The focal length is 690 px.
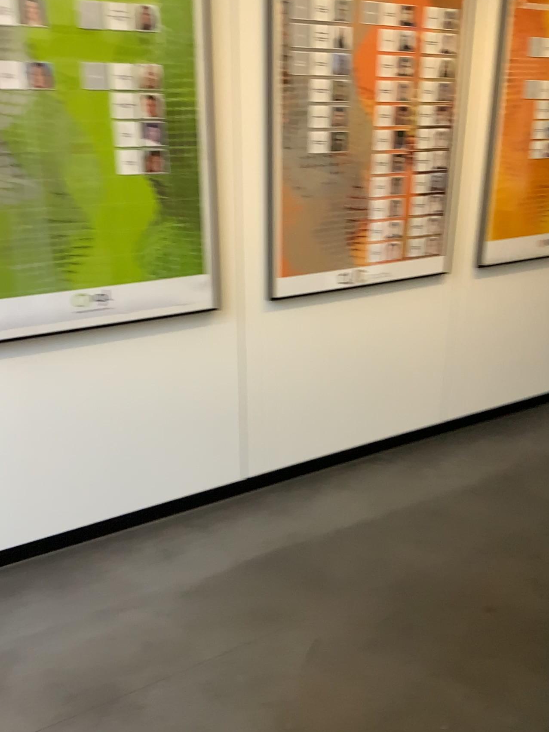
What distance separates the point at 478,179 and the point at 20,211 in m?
1.92

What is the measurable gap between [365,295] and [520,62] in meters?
1.19

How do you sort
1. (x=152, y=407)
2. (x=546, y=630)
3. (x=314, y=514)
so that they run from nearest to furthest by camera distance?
(x=546, y=630)
(x=152, y=407)
(x=314, y=514)

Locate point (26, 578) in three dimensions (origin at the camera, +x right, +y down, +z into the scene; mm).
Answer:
(-866, 745, 2408)

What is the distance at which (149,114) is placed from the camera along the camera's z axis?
86.6 inches

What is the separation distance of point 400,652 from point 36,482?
1.36 meters

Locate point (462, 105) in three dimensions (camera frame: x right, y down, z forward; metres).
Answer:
(0.78, -1.08, 2.85)

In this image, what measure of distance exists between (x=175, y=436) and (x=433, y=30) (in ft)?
6.11

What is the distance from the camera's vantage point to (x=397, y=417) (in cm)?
324

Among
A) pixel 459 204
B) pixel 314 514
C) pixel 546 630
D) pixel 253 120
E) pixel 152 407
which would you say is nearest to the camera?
pixel 546 630

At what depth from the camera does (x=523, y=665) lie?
202 centimetres

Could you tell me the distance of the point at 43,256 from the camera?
7.15 feet

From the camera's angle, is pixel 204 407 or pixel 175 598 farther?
pixel 204 407

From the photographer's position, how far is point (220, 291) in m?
2.57

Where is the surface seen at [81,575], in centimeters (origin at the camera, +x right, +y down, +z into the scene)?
(-68, 74, 242)

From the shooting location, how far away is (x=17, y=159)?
81.0 inches

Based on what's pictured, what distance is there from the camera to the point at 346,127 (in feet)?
8.49

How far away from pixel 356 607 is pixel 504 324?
5.71 ft

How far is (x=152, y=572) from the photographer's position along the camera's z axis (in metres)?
2.44

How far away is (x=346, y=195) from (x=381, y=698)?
177cm

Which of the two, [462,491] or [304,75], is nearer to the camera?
[304,75]

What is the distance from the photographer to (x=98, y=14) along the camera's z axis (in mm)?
2039
